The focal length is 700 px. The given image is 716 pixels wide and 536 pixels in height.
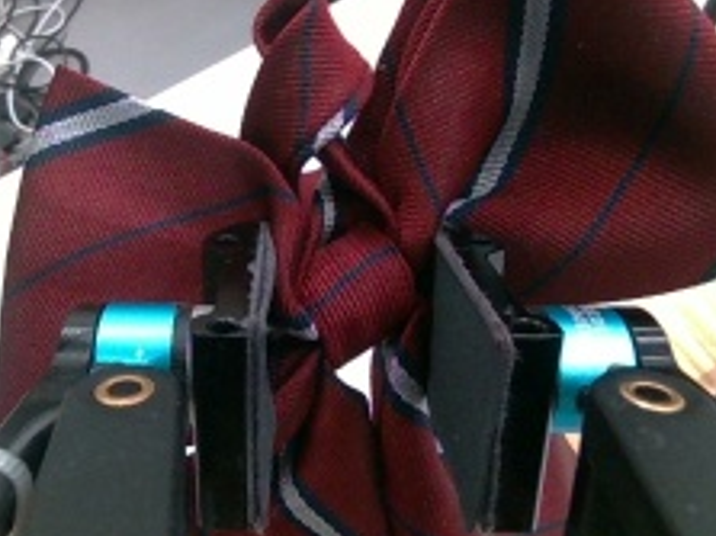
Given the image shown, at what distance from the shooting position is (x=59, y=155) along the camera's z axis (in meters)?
0.093

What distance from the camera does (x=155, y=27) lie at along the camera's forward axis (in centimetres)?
124.4

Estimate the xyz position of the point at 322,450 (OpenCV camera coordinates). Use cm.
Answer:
(-0.5, 2.5, 9.7)

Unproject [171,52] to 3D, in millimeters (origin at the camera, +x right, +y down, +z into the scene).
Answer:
(-337, -389, 1213)

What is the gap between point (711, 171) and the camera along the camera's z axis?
0.315 ft

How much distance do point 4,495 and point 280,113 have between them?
59 millimetres

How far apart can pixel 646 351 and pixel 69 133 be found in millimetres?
78

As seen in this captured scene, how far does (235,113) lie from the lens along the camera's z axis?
1.073ft

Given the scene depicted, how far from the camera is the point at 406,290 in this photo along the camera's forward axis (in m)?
0.096

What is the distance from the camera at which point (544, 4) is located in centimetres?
9.1

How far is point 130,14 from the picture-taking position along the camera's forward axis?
1.262 metres

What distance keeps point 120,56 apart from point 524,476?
1.291 meters

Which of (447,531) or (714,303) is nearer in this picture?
(447,531)

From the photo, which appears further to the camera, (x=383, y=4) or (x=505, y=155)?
(x=383, y=4)

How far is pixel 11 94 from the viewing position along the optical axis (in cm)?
115.6

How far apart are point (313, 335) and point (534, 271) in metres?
0.032

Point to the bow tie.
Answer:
(435, 168)
